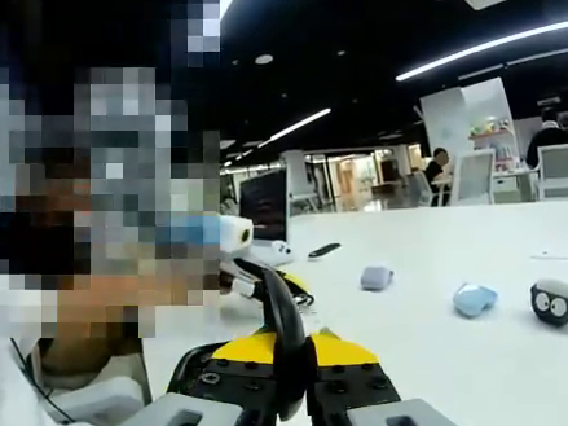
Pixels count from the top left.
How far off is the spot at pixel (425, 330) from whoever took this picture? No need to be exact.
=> Depth: 273 millimeters.
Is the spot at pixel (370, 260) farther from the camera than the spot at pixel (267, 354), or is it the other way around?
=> The spot at pixel (370, 260) lies farther out.
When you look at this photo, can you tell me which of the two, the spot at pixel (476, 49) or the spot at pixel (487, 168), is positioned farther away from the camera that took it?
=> The spot at pixel (476, 49).
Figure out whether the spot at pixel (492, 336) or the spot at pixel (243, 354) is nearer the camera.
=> The spot at pixel (243, 354) is in front.
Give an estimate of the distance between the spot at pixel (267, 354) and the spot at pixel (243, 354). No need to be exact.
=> Around 8 millimeters, point to point.
